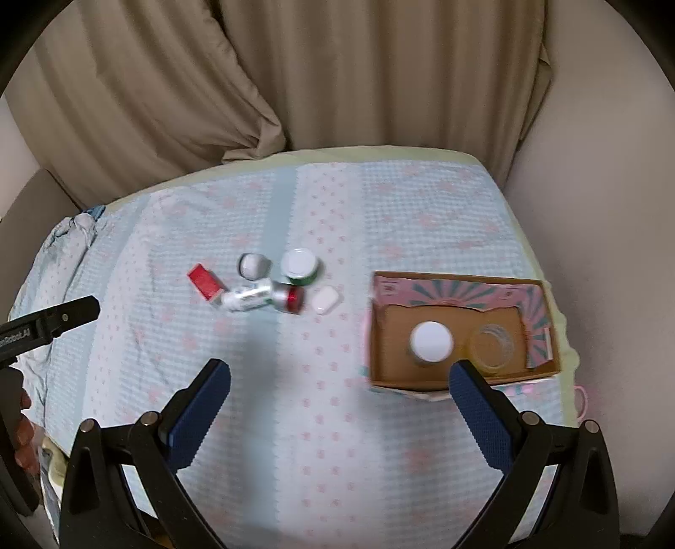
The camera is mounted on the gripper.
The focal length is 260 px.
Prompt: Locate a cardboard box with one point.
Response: <394, 355>

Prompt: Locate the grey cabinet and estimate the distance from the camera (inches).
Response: Not found

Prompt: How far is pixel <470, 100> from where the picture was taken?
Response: 23.5 inches

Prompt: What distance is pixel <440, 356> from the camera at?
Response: 14.5 inches

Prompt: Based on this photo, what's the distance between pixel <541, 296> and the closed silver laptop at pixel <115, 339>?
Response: Can't see any closed silver laptop

